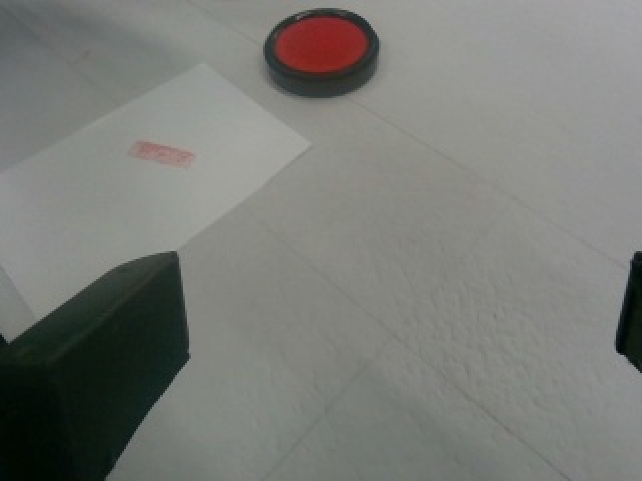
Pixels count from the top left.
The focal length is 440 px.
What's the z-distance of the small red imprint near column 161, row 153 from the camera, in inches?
About 9.4 in.
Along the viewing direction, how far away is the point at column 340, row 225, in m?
About 0.205 m.
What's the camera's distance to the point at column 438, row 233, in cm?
About 19.8 cm.
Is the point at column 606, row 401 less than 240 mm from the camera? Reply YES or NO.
YES.
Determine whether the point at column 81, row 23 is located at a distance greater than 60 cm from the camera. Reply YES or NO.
NO.
